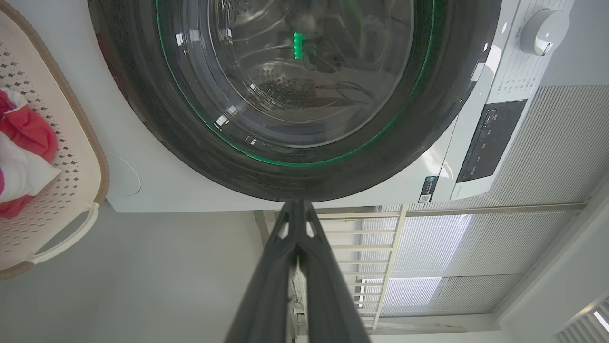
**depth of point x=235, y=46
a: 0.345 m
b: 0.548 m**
a

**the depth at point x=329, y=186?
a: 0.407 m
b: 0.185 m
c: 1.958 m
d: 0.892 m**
a

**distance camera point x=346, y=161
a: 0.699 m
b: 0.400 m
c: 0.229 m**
b

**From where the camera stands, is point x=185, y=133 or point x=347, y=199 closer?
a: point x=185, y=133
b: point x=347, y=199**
a

